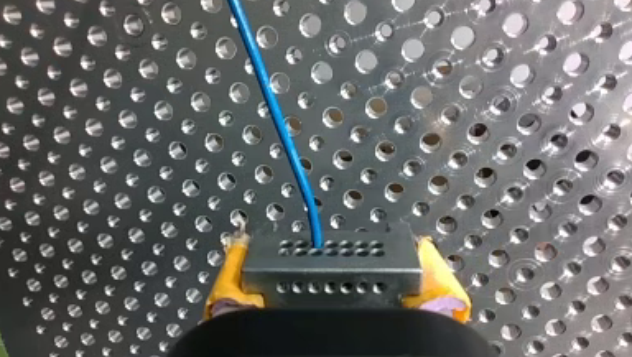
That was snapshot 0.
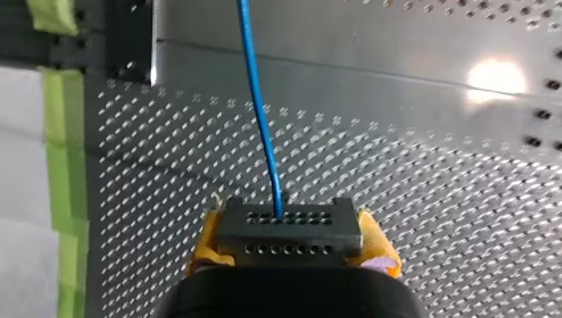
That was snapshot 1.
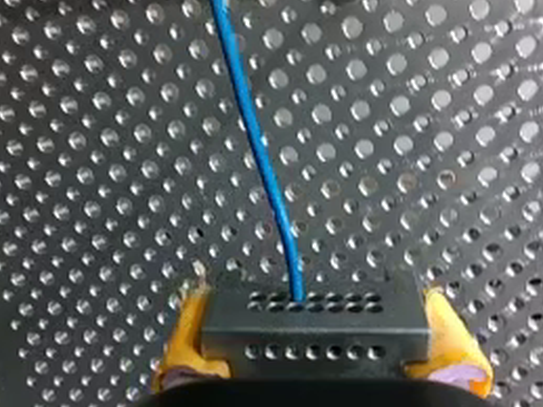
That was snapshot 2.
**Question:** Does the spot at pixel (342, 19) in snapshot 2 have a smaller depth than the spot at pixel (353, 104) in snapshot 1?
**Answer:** Yes.

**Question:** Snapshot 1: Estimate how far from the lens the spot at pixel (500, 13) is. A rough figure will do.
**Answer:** About 39 cm.

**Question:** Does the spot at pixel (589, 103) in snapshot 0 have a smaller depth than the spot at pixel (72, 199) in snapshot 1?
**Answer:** Yes.

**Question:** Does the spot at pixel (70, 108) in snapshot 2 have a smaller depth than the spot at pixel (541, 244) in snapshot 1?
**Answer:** Yes.

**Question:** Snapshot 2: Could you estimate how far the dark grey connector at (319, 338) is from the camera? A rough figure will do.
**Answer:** About 11 cm.

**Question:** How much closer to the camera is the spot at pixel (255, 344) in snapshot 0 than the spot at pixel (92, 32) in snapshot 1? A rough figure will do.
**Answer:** 36 cm.

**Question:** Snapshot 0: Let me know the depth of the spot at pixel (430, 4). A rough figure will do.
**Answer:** About 20 cm.

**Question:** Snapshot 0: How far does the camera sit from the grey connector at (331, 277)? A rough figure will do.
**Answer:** About 11 cm.

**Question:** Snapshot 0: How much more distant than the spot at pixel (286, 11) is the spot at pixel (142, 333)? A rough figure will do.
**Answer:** About 8 cm.

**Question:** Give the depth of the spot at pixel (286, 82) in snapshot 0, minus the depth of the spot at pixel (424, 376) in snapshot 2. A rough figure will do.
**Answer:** 11 cm.

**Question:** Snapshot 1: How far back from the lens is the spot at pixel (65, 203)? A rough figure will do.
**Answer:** About 51 cm.

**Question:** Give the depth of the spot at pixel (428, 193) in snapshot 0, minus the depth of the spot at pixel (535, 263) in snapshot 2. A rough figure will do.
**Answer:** -9 cm.

